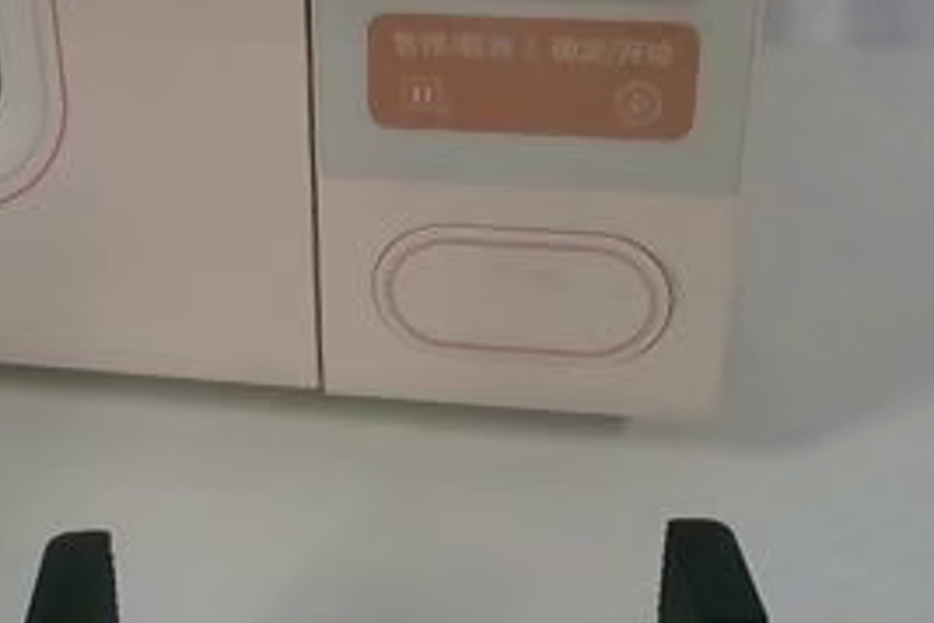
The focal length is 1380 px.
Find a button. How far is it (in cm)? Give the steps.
Location: (522, 299)
Edge pixels: (375, 286), (668, 299)
Span in the image = sqrt((668 - 375)**2 + (299 - 286)**2) = 293 px
Physical span ~ 5.7 cm
Distance from the camera = focal length * physical span / span in the image = 1380 * 5.7 / 293 = 26.8 cm
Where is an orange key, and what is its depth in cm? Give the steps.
Location: (529, 78)
Edge pixels: (367, 70), (699, 83)
Span in the image = sqrt((699 - 367)**2 + (83 - 70)**2) = 332 px
Physical span ~ 5.9 cm
Distance from the camera = focal length * physical span / span in the image = 1380 * 5.9 / 332 = 24.5 cm
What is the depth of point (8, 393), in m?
0.310
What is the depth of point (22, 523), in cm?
27.3
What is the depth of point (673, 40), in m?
0.241
